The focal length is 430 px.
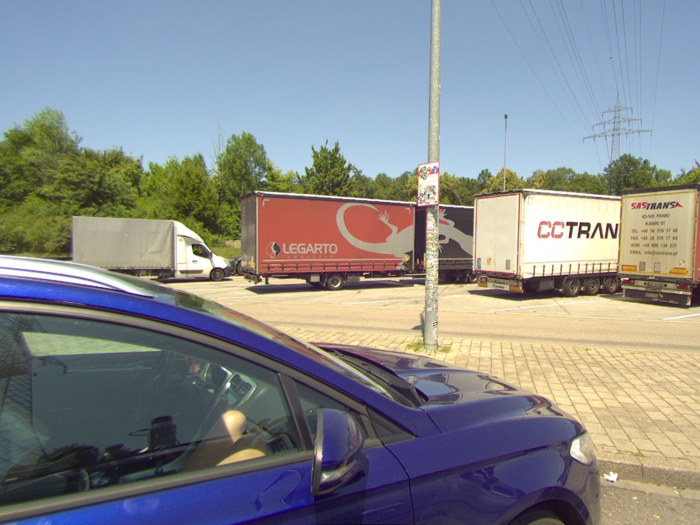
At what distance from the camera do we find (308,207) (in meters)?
18.5

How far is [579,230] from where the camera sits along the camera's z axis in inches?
673

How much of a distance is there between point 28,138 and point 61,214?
15398mm

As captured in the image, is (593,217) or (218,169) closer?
(593,217)

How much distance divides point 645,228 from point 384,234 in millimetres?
10482

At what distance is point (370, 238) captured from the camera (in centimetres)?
1998

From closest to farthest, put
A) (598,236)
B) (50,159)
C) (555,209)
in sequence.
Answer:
(555,209) → (598,236) → (50,159)

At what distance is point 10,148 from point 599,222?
52967 mm

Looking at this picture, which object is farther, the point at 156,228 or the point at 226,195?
the point at 226,195

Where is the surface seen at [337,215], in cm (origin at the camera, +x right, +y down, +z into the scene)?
(-53, -198, 1920)

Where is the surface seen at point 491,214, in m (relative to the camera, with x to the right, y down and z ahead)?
(5.56, -1.82, 16.62)

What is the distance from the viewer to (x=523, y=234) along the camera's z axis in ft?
51.1

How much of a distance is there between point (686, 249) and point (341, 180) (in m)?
34.5

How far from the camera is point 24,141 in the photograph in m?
46.3

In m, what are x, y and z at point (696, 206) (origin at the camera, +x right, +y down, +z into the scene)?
(11.50, -1.78, 13.64)

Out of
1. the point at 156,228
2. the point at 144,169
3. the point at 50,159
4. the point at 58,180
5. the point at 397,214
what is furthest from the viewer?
the point at 144,169

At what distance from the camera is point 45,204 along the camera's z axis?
36.7 m

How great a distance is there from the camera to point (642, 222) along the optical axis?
1498 cm

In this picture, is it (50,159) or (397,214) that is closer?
(397,214)

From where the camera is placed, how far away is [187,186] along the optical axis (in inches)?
1479

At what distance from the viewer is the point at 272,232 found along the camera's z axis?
17824 mm

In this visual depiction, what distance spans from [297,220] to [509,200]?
8.56m

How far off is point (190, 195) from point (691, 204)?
3487 cm
